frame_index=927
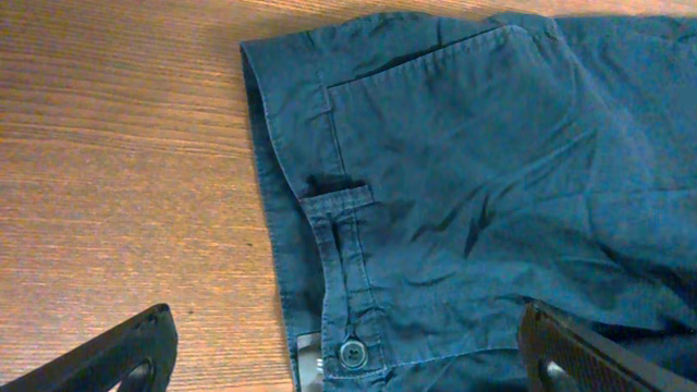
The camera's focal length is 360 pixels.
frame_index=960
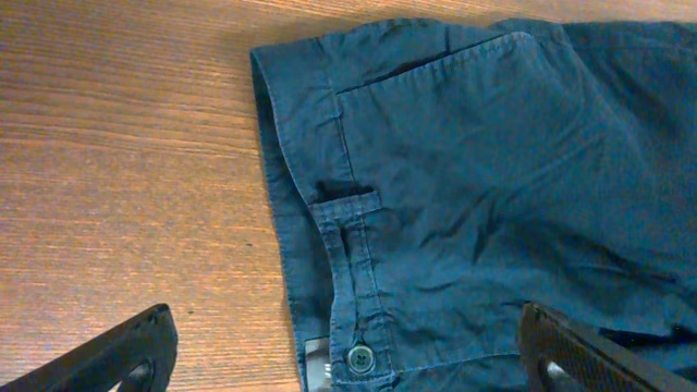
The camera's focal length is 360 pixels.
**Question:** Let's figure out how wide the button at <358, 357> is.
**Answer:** 1.7 cm.

